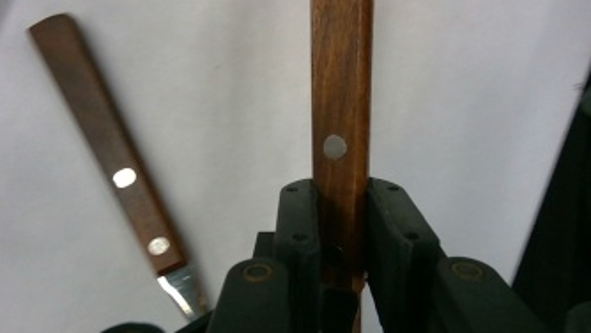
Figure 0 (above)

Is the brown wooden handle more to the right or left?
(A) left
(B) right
(A)

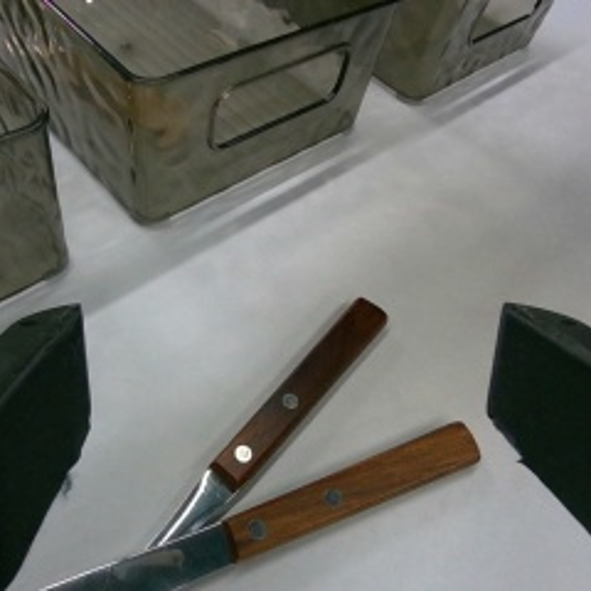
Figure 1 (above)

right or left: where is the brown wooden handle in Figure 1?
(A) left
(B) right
(B)

